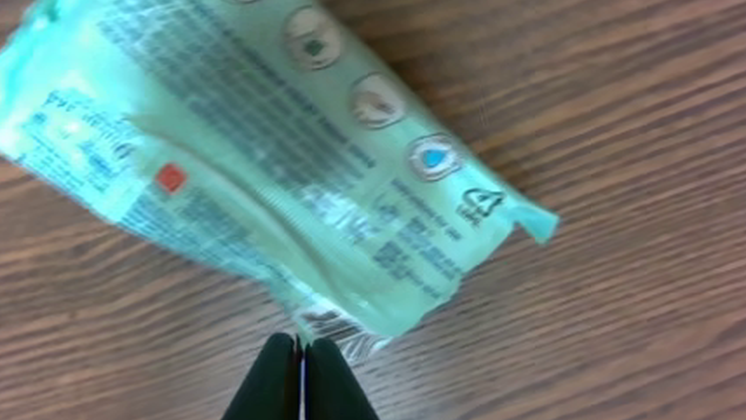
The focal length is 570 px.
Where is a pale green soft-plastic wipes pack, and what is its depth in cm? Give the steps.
Pixel: (182, 93)
Opposite edges: (157, 243), (356, 41)
Size in pixels = √((356 - 157)² + (243 - 41)²) = 284 px
Actual size ≈ 6.0 cm
Distance from the camera = focal length × actual size / size in pixels = 570 × 6.0 / 284 = 12.0 cm
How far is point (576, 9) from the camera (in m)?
0.137
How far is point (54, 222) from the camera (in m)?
0.152
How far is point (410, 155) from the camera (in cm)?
12.1
